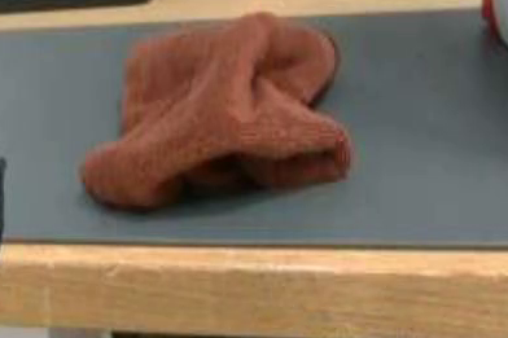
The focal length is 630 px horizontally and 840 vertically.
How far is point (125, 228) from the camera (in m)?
0.26
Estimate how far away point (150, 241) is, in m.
0.25
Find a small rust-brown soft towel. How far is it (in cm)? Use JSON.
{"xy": [220, 121], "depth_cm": 25.4}
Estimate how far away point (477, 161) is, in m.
0.29
